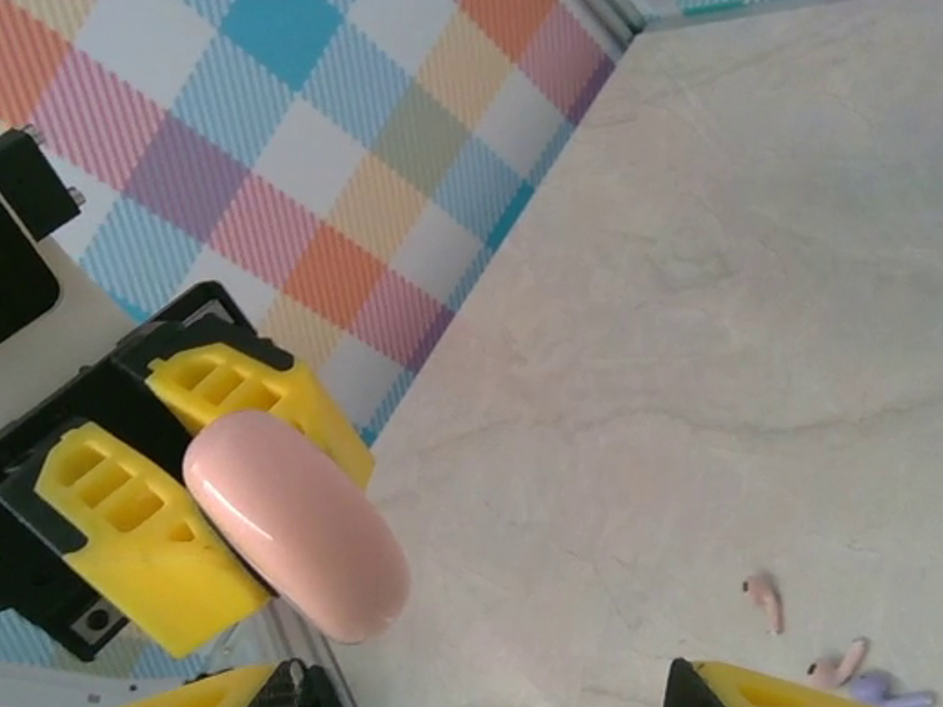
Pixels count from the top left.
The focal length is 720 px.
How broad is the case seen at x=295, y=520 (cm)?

2.3

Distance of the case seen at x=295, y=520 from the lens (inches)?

4.6

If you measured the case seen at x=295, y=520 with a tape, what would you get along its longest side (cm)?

4.8

